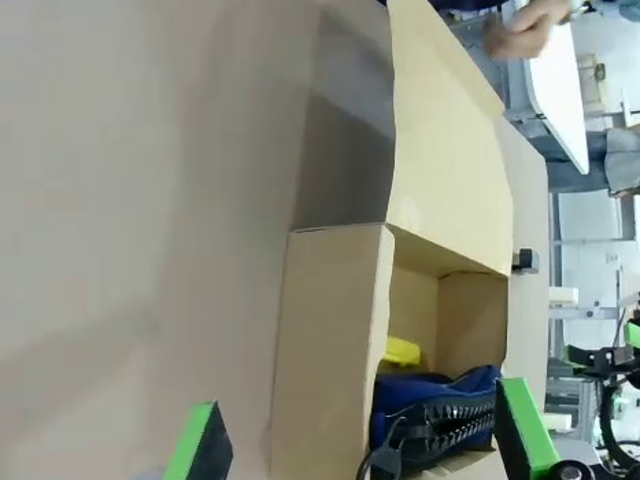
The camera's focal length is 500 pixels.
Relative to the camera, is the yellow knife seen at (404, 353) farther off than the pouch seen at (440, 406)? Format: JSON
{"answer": true}
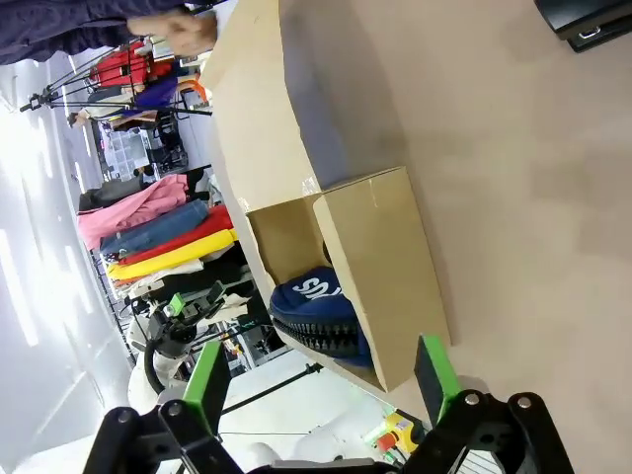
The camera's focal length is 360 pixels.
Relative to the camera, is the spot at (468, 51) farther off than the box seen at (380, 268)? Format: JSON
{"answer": false}
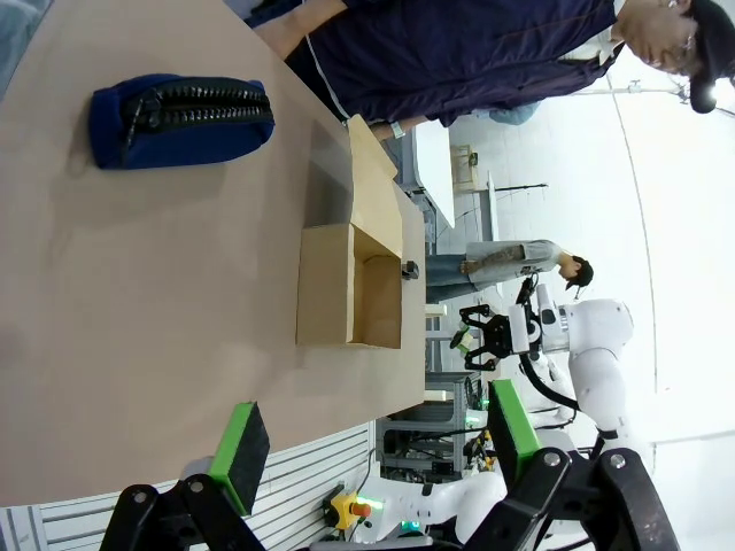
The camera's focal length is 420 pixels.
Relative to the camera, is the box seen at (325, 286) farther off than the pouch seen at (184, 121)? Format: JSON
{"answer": true}
